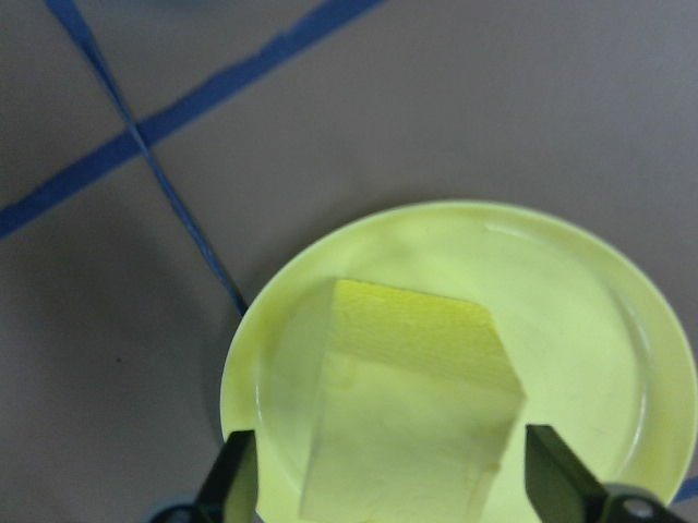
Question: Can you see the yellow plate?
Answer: Yep

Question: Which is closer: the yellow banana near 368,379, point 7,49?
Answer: Yellow banana not visible

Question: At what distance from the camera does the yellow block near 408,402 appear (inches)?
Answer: 6.2

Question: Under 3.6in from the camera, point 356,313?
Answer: Nope

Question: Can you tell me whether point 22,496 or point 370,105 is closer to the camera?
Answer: point 370,105

